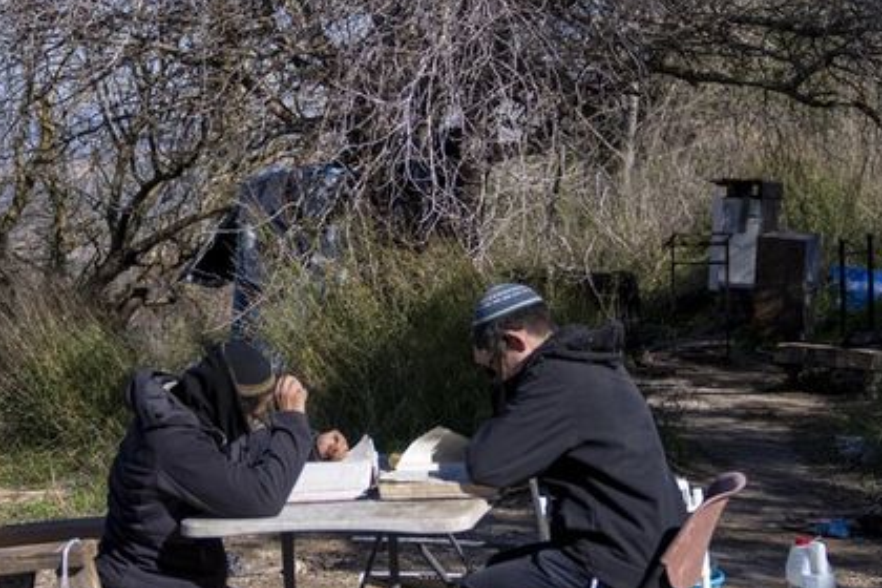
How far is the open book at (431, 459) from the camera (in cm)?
586.7
